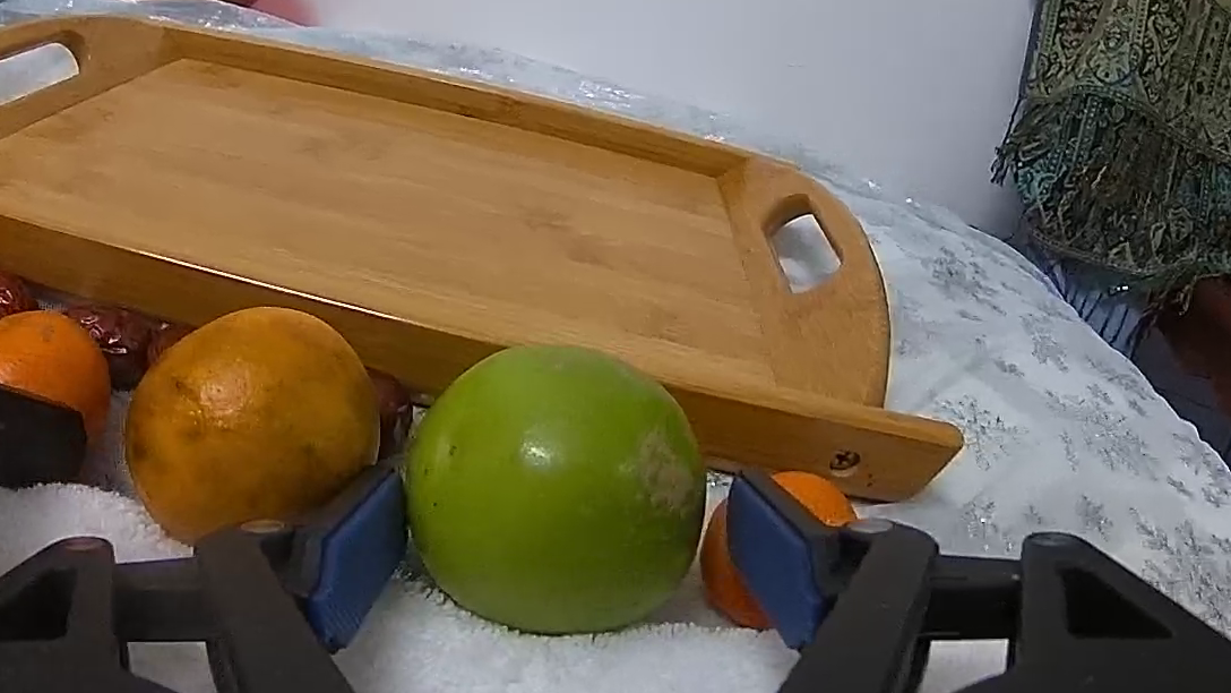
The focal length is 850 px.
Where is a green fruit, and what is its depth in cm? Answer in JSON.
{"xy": [557, 471], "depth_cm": 13.5}
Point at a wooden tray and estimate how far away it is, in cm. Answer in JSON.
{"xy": [198, 174], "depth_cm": 28.1}
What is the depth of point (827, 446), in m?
0.200
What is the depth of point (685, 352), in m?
0.248
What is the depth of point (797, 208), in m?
0.348
